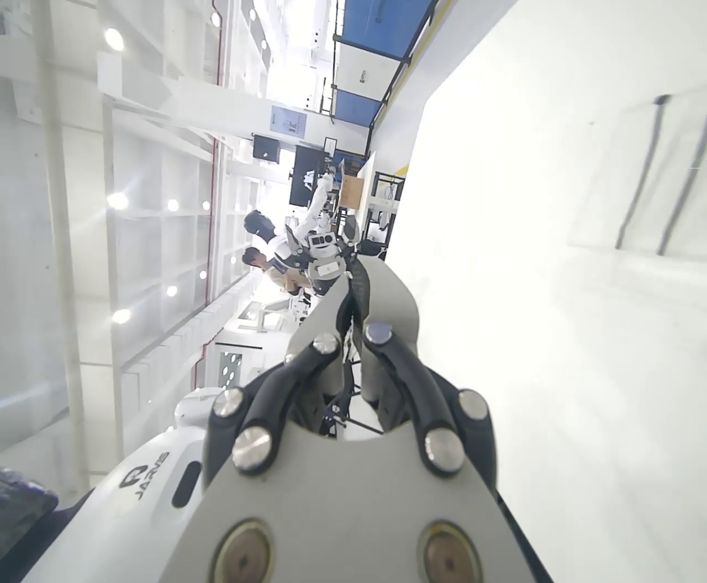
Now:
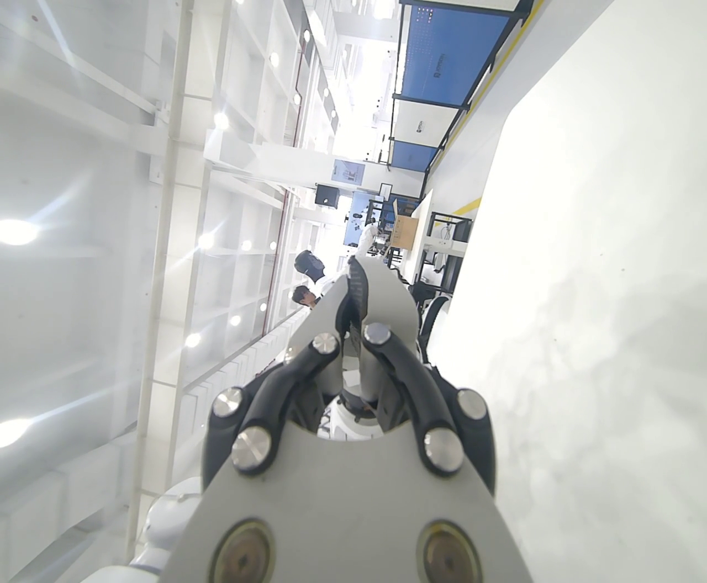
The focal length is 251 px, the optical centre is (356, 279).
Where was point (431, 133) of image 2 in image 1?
[374, 84]
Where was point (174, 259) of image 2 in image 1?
[81, 222]
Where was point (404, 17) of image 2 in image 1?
out of view
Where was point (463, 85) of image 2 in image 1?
[404, 35]
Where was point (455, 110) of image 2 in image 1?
[397, 62]
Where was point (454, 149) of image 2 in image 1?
[396, 105]
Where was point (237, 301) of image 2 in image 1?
[170, 269]
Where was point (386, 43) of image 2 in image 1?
out of view
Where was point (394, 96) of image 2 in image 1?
[335, 37]
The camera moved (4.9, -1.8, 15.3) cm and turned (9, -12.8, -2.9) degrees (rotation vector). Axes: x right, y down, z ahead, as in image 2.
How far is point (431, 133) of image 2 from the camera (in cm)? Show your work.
Same point in image 1: (374, 84)
Lens distortion: small
Corrected for the turn = (374, 84) rotated by (-9, 12.8, 2.9) degrees = (436, 137)
Disparity in x = 436 - 431 = 5 px, too small to triangulate
Estimated depth: about 403.2 cm
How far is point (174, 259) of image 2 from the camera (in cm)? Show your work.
Same point in image 1: (81, 222)
Lens distortion: too large to triangulate
Estimated depth: about 324.9 cm
